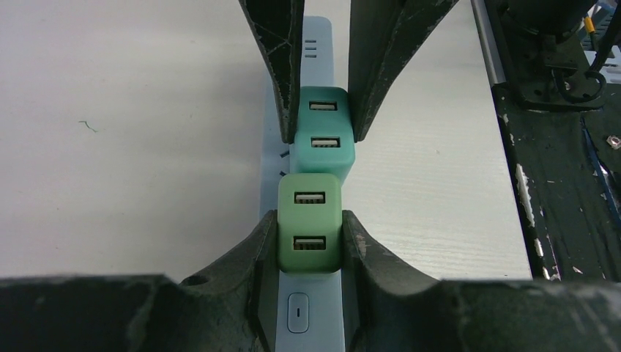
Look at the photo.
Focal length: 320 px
vector from the fingertips to the teal cube-shaped plug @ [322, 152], camera axes (x right, y down, z forward), in mm? Answer: 5, -29, -20
vector from the fingertips to the power strip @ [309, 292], camera axes (x right, y down, z forward), in mm? Answer: -1, 36, 0
